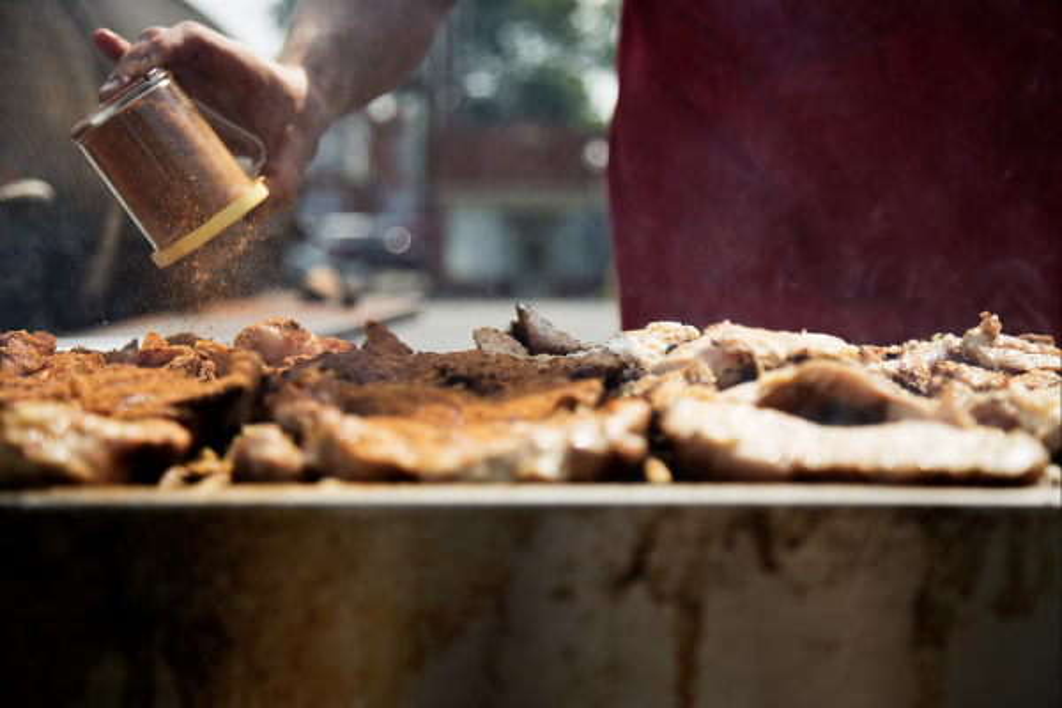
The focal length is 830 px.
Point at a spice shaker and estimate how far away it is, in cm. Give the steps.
Position in the image: (172, 163)
Edge pixels: (107, 101), (234, 222)
Size in the image = √((234 - 107)² + (222 - 101)²) = 175 px
Actual size ≈ 9.5 cm
Distance = focal length · actual size / size in the image = 830 · 9.5 / 175 = 45.1 cm
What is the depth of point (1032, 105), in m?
0.569
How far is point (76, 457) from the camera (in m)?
0.267
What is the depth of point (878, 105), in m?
0.587
